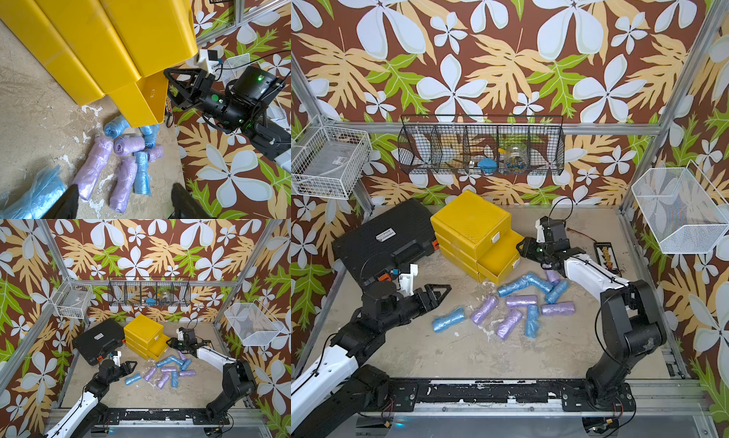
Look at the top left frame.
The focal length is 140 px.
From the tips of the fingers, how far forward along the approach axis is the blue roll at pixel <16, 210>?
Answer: 28 millimetres
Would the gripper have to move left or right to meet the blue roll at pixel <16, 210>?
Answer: Left
